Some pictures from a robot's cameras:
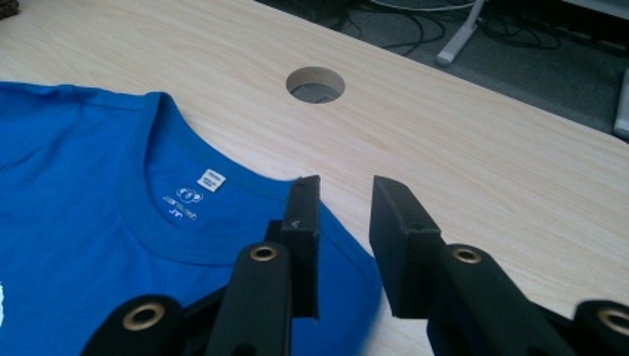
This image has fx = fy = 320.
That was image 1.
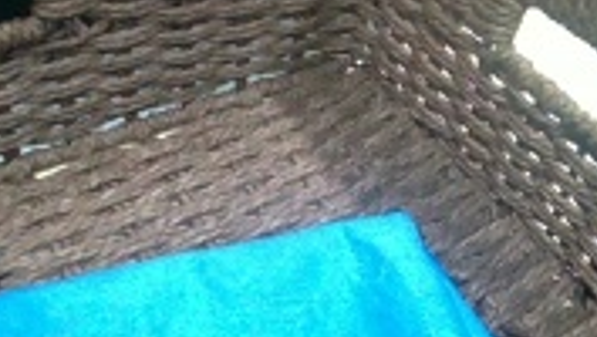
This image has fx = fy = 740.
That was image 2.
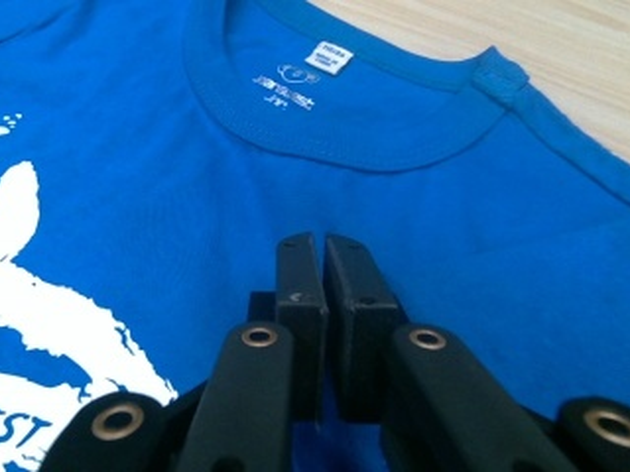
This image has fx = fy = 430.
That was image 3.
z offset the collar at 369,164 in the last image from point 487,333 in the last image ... 0.046 m
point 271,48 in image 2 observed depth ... 0.323 m
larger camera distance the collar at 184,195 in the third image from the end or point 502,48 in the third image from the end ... Point 502,48 in the third image from the end
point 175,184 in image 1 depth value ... 0.203 m
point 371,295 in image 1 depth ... 0.168 m
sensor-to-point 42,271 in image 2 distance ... 0.260 m
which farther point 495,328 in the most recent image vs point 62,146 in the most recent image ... Point 62,146 in the most recent image
